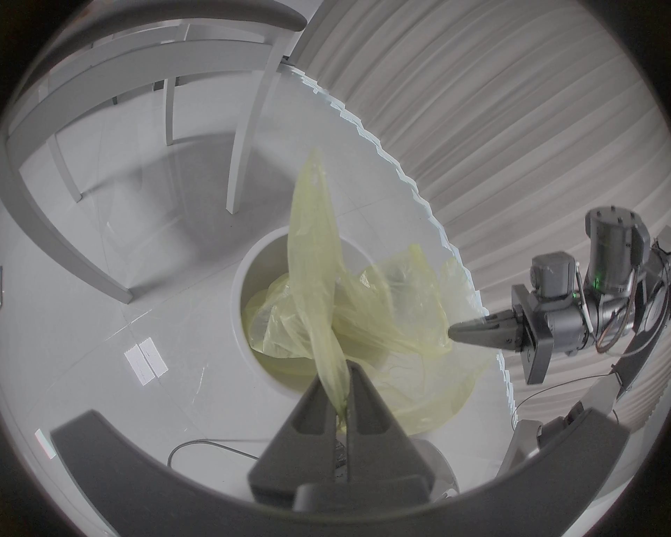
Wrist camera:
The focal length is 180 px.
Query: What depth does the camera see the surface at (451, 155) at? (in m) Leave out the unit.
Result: 0.893
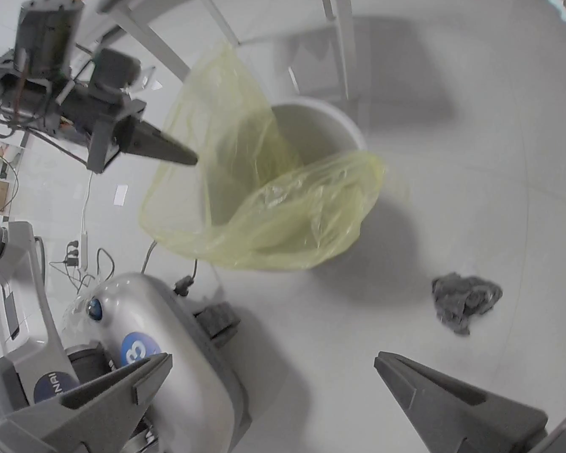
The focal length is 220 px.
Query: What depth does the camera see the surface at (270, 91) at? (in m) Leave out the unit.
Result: 0.588
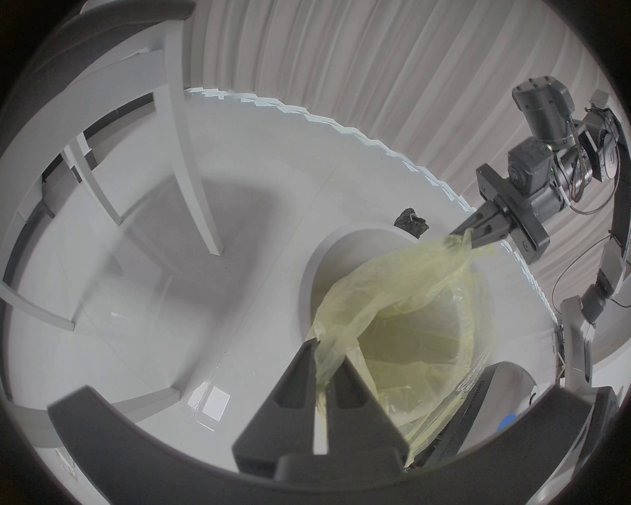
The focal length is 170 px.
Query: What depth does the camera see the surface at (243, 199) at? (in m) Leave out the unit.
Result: 0.488
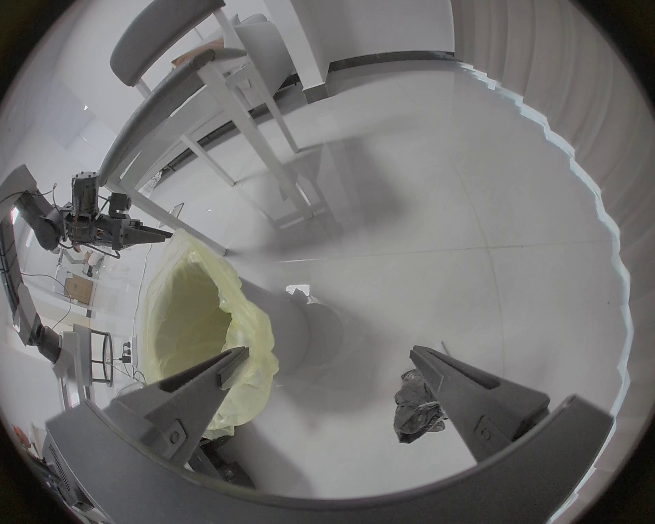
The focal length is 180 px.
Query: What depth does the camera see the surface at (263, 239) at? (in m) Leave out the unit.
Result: 0.533
